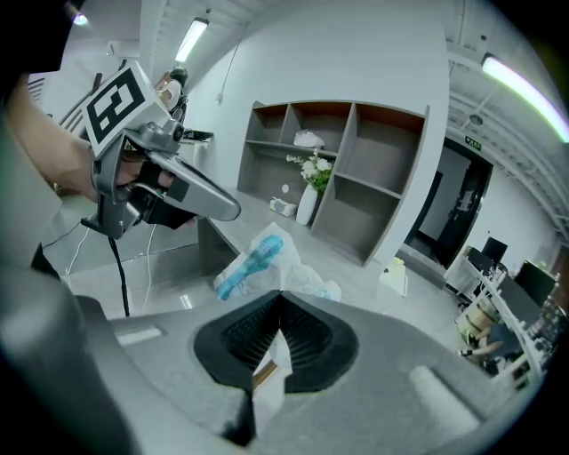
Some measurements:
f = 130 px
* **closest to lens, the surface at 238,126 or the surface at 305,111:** surface at 305,111
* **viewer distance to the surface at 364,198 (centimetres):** 50.0
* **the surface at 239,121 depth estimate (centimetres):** 96.8
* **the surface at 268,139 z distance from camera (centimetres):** 77.3
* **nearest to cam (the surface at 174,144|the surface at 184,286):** surface at 174,144
